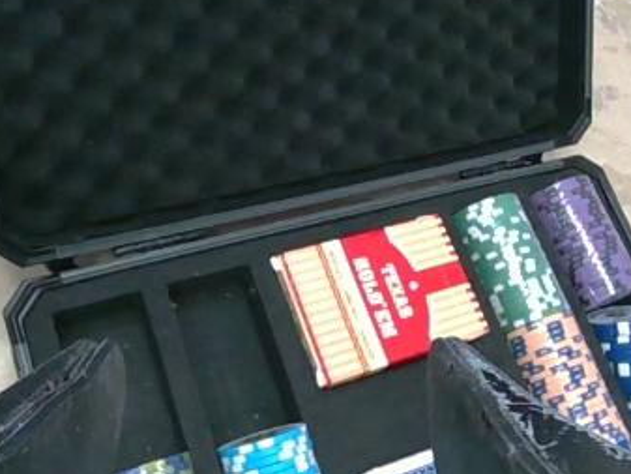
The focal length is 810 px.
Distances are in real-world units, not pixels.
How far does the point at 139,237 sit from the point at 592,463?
0.299 metres

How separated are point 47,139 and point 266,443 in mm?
163

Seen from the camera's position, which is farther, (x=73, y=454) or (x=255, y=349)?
(x=255, y=349)

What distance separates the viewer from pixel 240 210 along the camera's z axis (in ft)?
1.264

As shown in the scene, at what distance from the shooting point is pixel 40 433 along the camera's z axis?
10.1cm

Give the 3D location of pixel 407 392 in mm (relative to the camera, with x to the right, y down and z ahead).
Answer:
(43, 72, 376)

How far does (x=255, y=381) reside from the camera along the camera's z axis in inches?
14.94

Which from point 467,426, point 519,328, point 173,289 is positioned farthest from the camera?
point 519,328

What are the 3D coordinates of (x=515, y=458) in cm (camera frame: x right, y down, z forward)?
(2.2, 2.4, 8.8)

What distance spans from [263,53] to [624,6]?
0.354 metres

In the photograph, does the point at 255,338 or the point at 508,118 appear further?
the point at 508,118

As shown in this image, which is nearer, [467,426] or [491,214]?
[467,426]

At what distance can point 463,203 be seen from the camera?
0.429m

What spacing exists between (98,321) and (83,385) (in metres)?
0.257

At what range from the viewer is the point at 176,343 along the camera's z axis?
35.4 cm

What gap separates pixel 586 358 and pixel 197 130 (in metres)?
0.219

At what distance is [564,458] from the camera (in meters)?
0.089

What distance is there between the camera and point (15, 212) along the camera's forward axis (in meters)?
0.353

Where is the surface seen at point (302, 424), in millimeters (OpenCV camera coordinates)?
(-6, 82, 354)

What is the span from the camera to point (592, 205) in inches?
17.10

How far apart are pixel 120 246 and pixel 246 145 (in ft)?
0.264

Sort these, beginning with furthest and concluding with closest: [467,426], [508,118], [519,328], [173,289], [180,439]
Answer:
[508,118] → [519,328] → [173,289] → [180,439] → [467,426]

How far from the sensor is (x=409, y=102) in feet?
1.419
